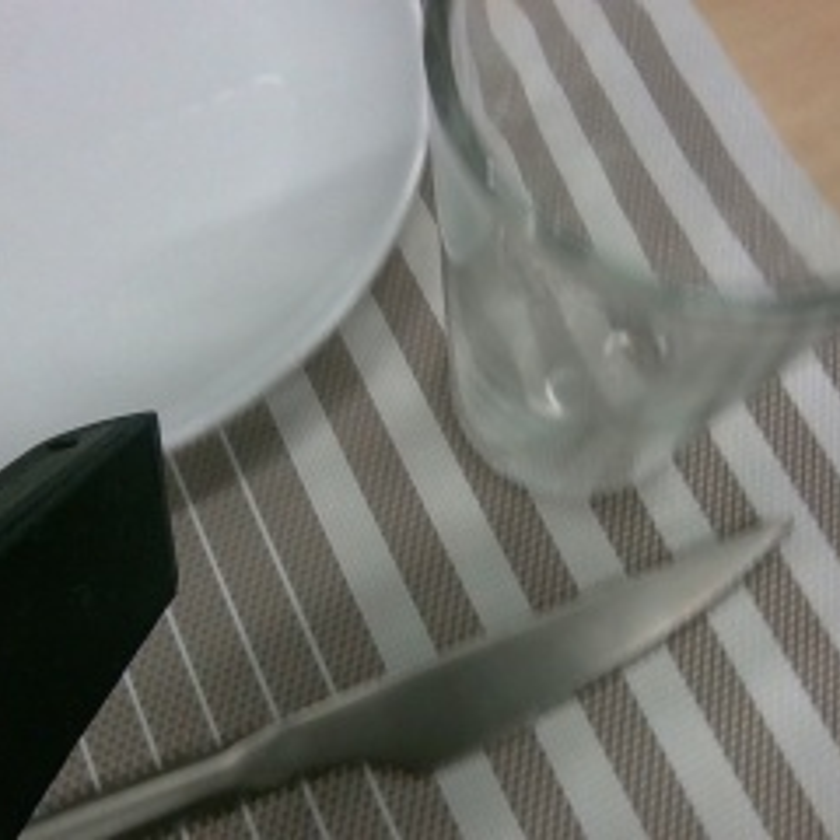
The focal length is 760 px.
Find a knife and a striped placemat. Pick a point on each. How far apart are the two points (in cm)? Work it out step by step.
Knife: at (418, 715), depth ≈ 15.9 cm
Striped placemat: at (803, 726), depth ≈ 16.4 cm
Gap across the image ≈ 8.3 cm
Depth gap = 16.4 - 15.9 = 0.5 cm
Total distance = √(gap across the image² + depth gap²) = √(8.3² + 0.5²) = 8.3 cm
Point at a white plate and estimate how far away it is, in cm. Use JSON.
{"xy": [71, 190], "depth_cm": 19.2}
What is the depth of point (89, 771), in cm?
15.7
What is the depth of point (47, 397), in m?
0.171
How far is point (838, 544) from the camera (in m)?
0.175
